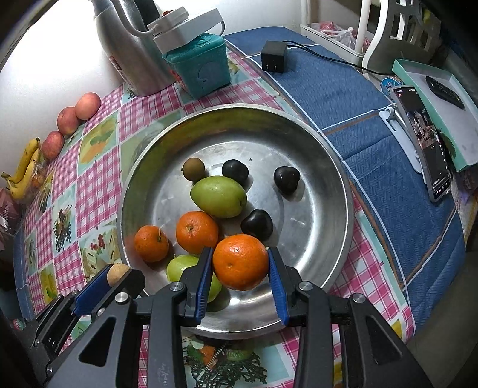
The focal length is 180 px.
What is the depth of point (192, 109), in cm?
24.0
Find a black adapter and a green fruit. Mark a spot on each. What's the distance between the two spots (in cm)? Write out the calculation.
Black adapter: at (274, 51), depth ≈ 20.8 cm
Green fruit: at (221, 197), depth ≈ 15.2 cm
Gap in the image plane ≈ 24.4 cm
Depth gap = 20.8 - 15.2 = 5.6 cm
Distance = sqrt(gap in the image plane^2 + depth gap^2) = sqrt(24.4^2 + 5.6^2) = 25.0 cm
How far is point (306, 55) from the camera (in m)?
0.25
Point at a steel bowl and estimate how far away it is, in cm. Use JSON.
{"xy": [312, 220], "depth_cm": 16.5}
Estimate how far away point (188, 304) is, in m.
0.07
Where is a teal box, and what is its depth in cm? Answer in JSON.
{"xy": [198, 64], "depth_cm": 18.5}
